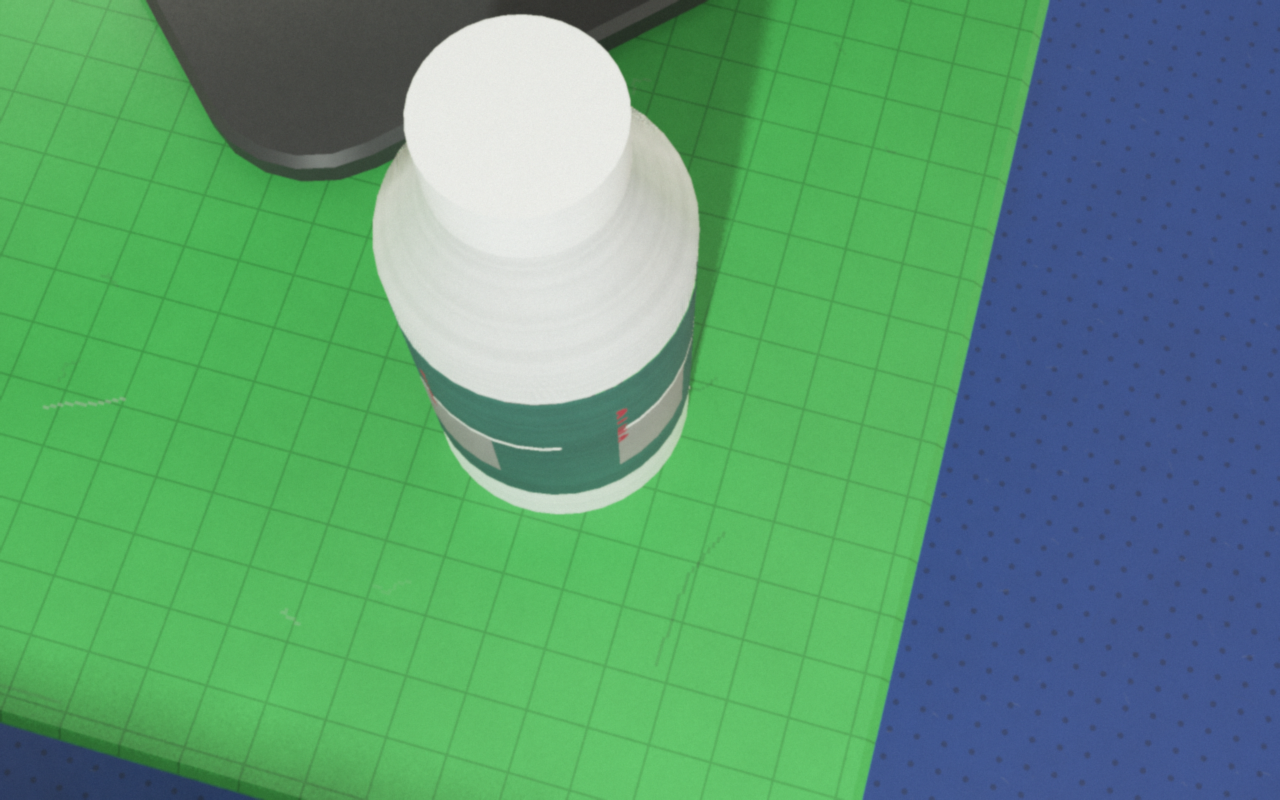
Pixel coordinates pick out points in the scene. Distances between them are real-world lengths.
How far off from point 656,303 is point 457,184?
4.2 cm

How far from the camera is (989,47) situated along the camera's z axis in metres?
0.354

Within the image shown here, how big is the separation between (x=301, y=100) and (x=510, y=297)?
12.6 cm

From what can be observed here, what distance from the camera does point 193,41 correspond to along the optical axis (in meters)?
0.345

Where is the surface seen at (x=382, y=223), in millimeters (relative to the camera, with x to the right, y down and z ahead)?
(-39, -26, 249)

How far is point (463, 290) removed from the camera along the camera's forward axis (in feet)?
0.775

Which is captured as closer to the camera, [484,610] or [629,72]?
[484,610]

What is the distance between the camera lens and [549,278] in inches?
9.14

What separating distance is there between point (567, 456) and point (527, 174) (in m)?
0.079

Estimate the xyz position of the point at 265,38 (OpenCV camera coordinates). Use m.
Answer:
(-0.078, -0.075, 0.345)

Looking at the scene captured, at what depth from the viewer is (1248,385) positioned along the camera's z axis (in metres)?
1.070

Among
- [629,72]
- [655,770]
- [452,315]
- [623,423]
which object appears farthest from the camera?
[629,72]

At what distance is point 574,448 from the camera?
0.281 meters

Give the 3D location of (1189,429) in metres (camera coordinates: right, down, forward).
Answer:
(0.352, 0.019, 1.061)

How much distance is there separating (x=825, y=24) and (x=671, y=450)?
0.101 metres

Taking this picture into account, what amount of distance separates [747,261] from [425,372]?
0.093 meters

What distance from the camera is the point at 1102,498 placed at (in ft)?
3.438

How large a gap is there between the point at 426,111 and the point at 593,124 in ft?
0.073

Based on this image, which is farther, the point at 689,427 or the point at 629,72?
the point at 629,72

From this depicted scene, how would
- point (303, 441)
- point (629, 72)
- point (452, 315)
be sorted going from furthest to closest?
point (629, 72) → point (303, 441) → point (452, 315)

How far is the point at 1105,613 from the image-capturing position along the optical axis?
1025mm

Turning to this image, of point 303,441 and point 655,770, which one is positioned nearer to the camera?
point 655,770

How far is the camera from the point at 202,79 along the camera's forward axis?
342 millimetres
